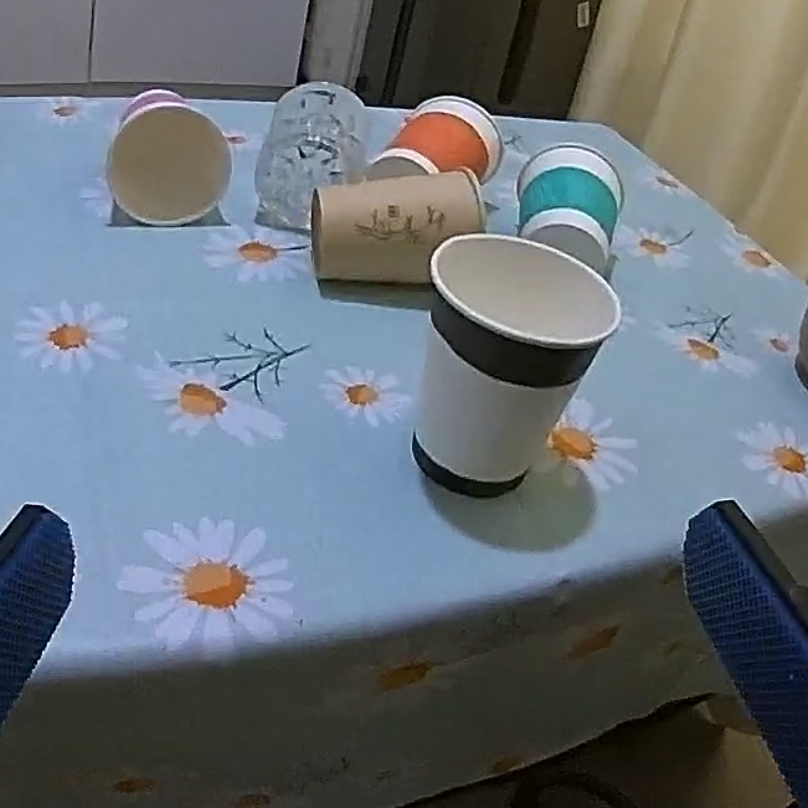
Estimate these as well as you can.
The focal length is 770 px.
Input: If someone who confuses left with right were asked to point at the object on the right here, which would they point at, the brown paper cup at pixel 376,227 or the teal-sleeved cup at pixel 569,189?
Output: The brown paper cup.
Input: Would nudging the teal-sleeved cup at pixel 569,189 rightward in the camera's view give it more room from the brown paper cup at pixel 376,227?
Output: Yes.
